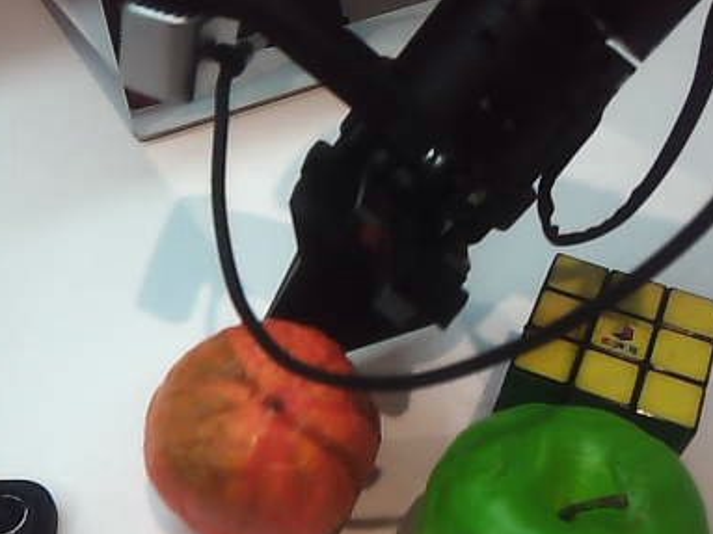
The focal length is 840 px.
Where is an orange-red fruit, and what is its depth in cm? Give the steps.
Position in the image: (259, 451)
Opposite edges: (155, 396), (353, 504)
Apparent size = sqrt((353 - 155)**2 + (504 - 396)**2) = 226 px
True size ~ 6.9 cm
Distance = focal length * true size / apparent size = 840 * 6.9 / 226 = 25.6 cm
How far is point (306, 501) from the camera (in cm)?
25.0
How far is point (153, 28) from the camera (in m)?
0.23
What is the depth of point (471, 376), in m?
0.33
